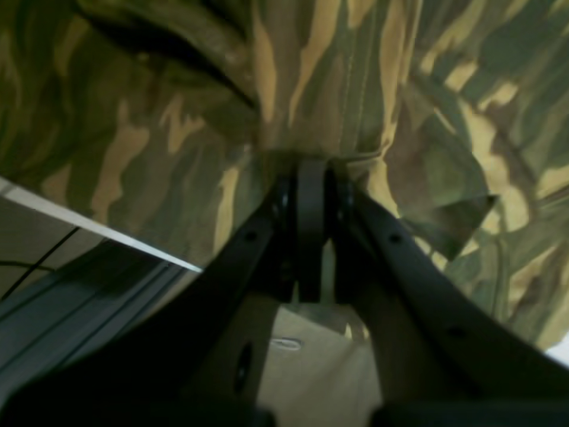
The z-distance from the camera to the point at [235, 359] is 6.5 cm.
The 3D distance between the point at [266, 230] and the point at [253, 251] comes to 0.9 cm.
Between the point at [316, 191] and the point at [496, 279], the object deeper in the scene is the point at [496, 279].
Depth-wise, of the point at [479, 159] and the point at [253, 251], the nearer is the point at [253, 251].
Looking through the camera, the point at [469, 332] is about 5.4 cm away.
